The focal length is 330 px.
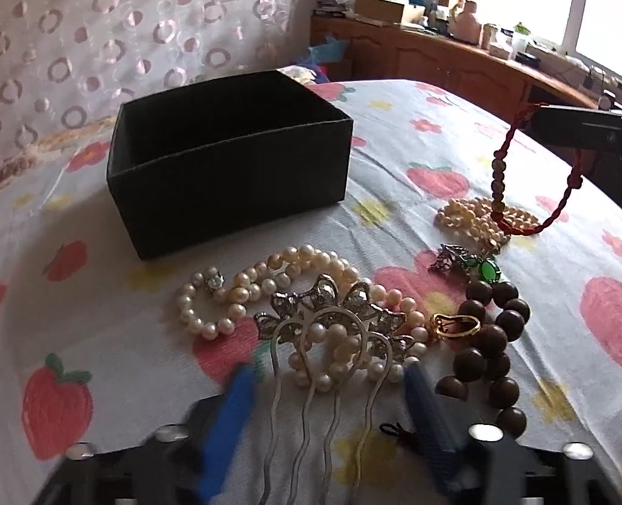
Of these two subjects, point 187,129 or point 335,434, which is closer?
point 335,434

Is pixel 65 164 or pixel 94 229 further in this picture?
pixel 65 164

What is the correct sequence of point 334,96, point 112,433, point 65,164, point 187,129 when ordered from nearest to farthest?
point 112,433 < point 187,129 < point 65,164 < point 334,96

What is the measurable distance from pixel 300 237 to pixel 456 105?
0.332 metres

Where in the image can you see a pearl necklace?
(244, 286)

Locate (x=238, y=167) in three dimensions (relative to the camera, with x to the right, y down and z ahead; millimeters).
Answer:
(-36, -42, 157)

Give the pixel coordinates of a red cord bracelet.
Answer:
(534, 189)

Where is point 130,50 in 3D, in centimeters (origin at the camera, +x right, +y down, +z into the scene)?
(-103.1, -117.8, 142.1)

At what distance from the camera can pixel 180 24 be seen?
1.484 m

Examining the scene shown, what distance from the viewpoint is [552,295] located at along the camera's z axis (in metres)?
0.156

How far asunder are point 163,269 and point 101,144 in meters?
0.229

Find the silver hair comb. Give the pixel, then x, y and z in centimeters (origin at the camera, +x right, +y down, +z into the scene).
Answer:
[327,293], at (0.6, 1.6, 13.0)

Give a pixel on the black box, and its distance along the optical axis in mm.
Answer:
[228, 157], 150 mm

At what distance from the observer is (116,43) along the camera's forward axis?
52.85 inches

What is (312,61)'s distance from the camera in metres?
1.615

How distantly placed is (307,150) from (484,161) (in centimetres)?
18.6

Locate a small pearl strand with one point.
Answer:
(480,221)

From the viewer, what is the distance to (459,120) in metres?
0.336

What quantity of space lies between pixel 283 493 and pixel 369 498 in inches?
1.20

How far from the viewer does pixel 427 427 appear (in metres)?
0.079

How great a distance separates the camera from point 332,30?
174.1cm

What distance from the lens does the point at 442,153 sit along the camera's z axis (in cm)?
26.6
